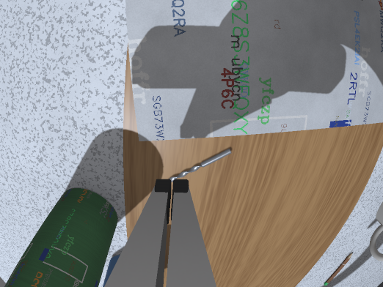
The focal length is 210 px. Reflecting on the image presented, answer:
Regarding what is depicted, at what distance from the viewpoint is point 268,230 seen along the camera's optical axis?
0.182m

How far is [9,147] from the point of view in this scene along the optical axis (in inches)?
5.29

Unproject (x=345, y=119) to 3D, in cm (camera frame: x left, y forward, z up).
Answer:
(-12.5, 13.9, 1.6)

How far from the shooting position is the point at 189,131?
135 millimetres

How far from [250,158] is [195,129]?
0.046 m

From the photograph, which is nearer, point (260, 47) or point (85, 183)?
point (260, 47)

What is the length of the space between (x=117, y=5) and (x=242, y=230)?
201 millimetres

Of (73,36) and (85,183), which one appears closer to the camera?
(73,36)

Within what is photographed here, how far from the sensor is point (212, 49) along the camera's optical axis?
0.375 ft

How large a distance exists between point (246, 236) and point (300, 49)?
6.49 inches

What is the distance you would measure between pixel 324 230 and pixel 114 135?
0.239 metres

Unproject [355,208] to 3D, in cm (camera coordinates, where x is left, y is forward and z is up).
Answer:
(-19.4, 18.9, -8.3)

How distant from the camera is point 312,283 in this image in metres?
0.266

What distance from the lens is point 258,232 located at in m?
0.182

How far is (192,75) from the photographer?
0.120 m

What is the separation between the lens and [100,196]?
0.149 metres
